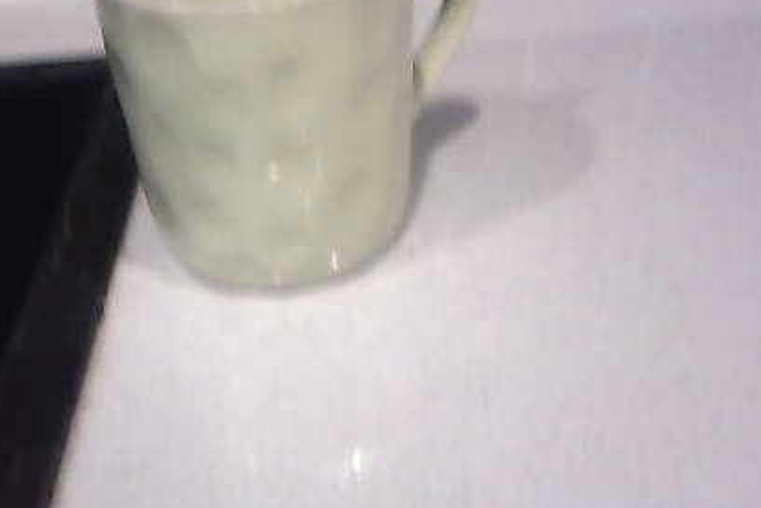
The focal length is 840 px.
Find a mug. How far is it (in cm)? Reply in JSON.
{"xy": [271, 80], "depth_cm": 21.9}
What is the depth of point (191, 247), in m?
0.27
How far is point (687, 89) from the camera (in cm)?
34.6
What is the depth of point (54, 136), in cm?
40.5
